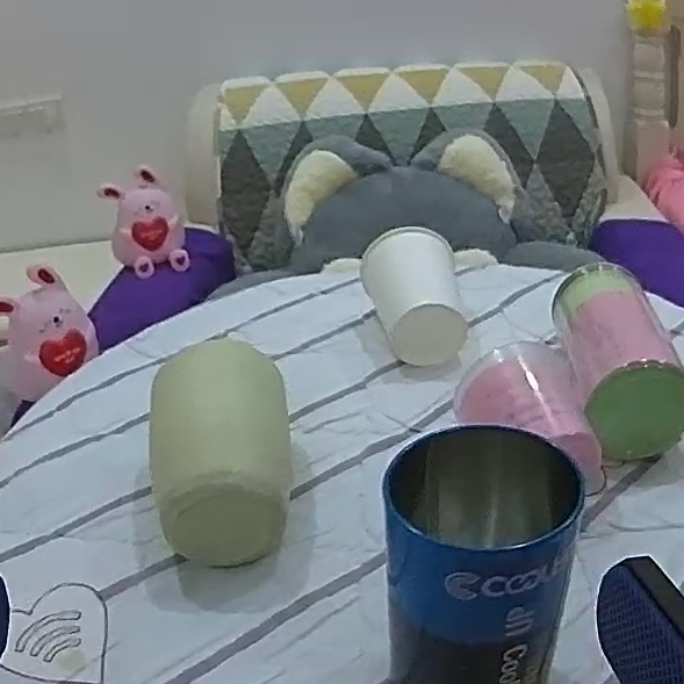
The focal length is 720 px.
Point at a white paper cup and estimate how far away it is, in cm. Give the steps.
Pixel: (415, 290)
Edges: (373, 306), (457, 289)
Size in the image = sqrt((457 - 373)^2 + (306 - 289)^2) = 86 px
True size ≈ 5.8 cm
Depth = focal length * true size / size in the image = 720 * 5.8 / 86 = 48.6 cm
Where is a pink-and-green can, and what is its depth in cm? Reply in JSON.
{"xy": [626, 361], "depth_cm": 34.6}
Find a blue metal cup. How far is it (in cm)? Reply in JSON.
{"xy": [480, 592], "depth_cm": 19.9}
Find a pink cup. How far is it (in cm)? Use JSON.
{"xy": [527, 398], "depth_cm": 34.0}
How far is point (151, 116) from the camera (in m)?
1.349
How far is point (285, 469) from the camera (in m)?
0.347
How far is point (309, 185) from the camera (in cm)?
109.2
